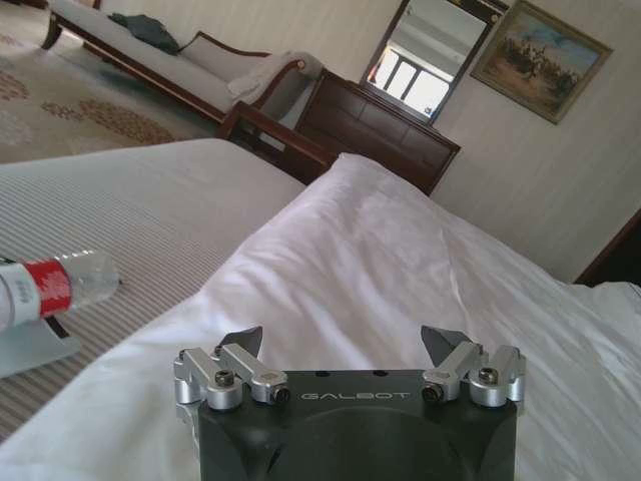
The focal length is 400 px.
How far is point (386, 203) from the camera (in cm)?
103.5
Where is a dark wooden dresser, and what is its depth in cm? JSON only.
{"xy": [346, 119], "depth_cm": 295.4}
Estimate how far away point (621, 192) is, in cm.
319.9
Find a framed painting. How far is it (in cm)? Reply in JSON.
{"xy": [537, 60], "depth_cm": 302.0}
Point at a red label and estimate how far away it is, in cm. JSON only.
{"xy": [47, 273], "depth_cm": 41.1}
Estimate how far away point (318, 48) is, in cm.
325.6
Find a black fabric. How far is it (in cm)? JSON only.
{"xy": [143, 27], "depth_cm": 296.5}
